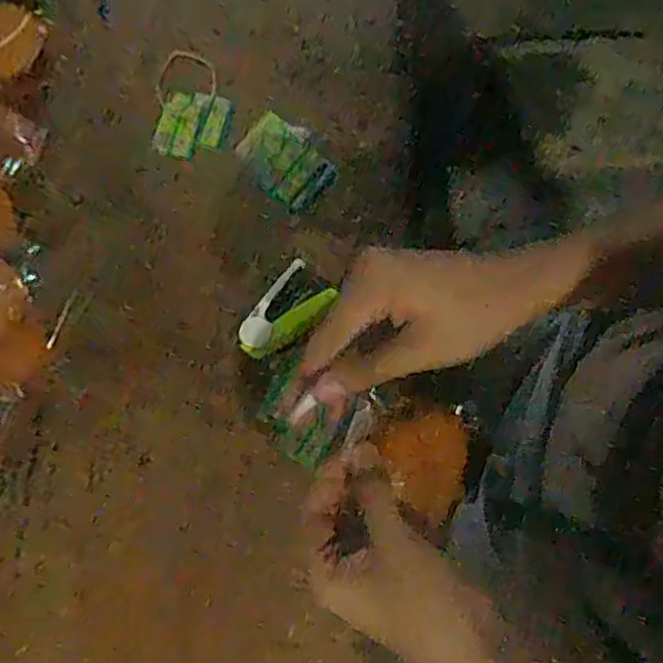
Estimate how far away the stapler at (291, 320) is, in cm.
53.8
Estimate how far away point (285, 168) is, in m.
0.56
